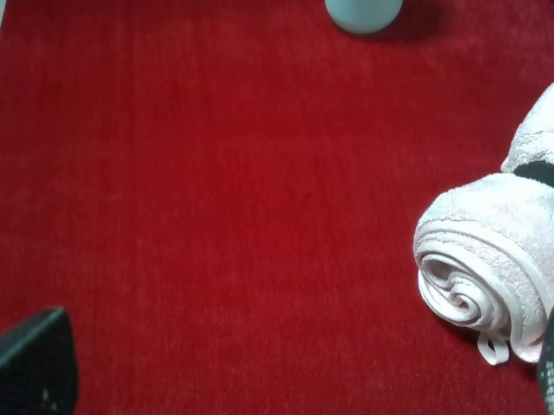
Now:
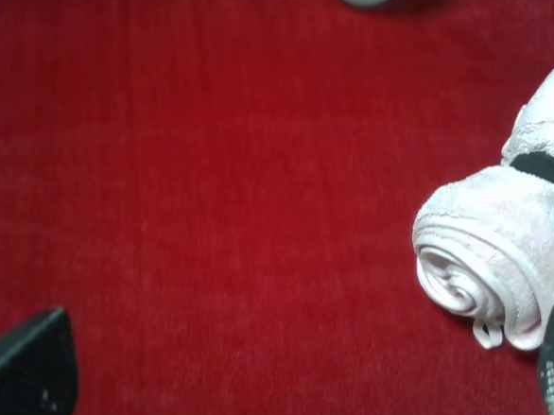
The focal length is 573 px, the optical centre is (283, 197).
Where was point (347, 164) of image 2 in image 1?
[346, 181]
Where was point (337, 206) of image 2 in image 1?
[336, 222]
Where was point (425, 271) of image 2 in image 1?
[427, 284]
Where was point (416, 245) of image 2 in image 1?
[417, 254]
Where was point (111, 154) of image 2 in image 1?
[109, 171]
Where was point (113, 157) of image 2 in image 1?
[111, 174]
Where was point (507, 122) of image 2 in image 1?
[505, 141]
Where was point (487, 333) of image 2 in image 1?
[492, 348]
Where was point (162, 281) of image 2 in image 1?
[156, 295]
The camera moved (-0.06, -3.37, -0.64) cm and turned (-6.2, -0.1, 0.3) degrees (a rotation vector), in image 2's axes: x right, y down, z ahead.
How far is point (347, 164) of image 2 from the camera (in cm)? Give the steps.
In image 1: (346, 181)
Lens distortion: small
Without the rotation = (346, 181) rotated by (6.2, 0.1, -0.3) degrees = (347, 118)
Shift in y = 118 - 164 = -46 px
Pixels from centre = 118 - 197 = -79 px
Depth = (focal length * move down - pixels from centre * move ahead) / shift = (573 * (-3.37) - (-79) * (-0.64)) / (-46) = (-1931.01 - 50.56) / (-46) = -1981.57 / (-46) = 43.1 cm
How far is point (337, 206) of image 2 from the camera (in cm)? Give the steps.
In image 1: (336, 222)
Lens distortion: small
Without the rotation = (336, 222) rotated by (6.2, 0.1, -0.3) degrees = (337, 160)
Shift in y = 160 - 206 = -46 px
Pixels from centre = 160 - 197 = -37 px
Depth = (focal length * move down - pixels from centre * move ahead) / shift = (573 * (-3.37) - (-37) * (-0.64)) / (-46) = (-1931.01 - 23.68) / (-46) = -1954.69 / (-46) = 42.5 cm
